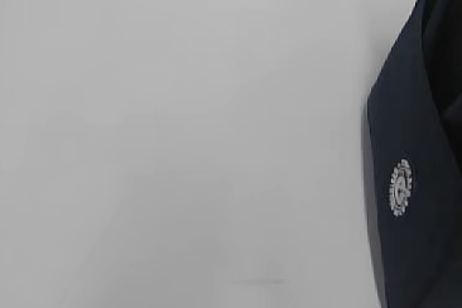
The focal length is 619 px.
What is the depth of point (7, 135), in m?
0.52
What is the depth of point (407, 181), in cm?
39.7
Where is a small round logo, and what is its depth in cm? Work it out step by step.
Position in the image: (400, 189)
Edge pixels: (400, 161), (400, 216)
Size in pixels = 216 - 161 = 55 px
True size ≈ 3.6 cm
Depth = focal length * true size / size in pixels = 619 * 3.6 / 55 = 40.5 cm
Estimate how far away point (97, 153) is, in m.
0.51
